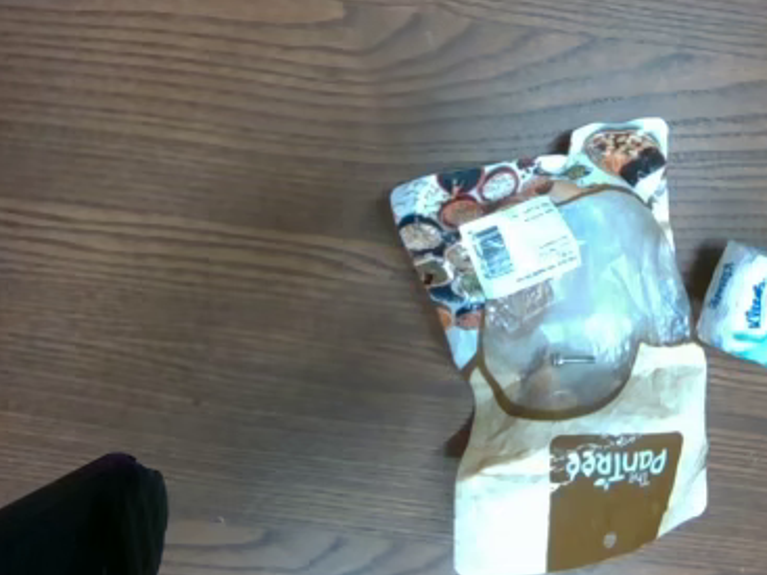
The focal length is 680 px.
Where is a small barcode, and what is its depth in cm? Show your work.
Location: (498, 264)
Edges: (484, 229), (500, 276)
Apparent size = √((500 - 484)² + (276 - 229)²) = 50 px
True size ≈ 2.3 cm
Depth = focal length · true size / apparent size = 680 · 2.3 / 50 = 31.3 cm
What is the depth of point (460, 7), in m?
0.358
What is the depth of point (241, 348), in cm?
36.2
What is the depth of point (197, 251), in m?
0.358
